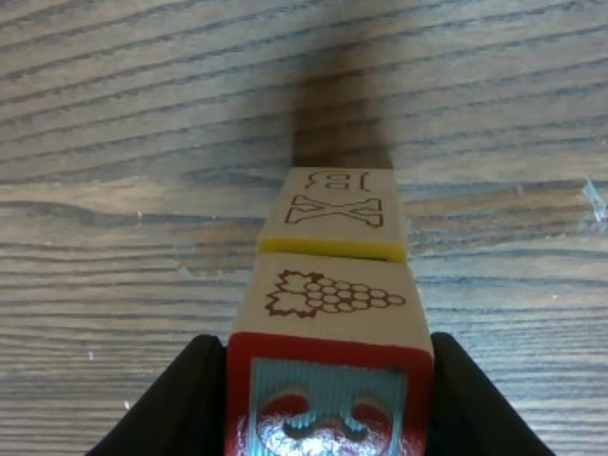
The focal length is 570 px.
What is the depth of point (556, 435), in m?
0.19
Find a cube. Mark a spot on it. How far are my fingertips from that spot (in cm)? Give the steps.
Where the fingertips would meet: pixel (301, 369), depth ≈ 9.5 cm
Cube: pixel (330, 348), depth ≈ 7.9 cm
Ahead = object depth - fingertip depth = 7.9 - 9.5 = -1.6 cm
Right of the fingertips ≈ 0.4 cm
Down from the fingertips ≈ -0.9 cm
Distance = √(ahead² + right² + down²) = √((-1.6)² + 0.4² + (-0.9)²) = 1.9 cm
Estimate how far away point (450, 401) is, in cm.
7.2
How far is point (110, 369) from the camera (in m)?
0.20
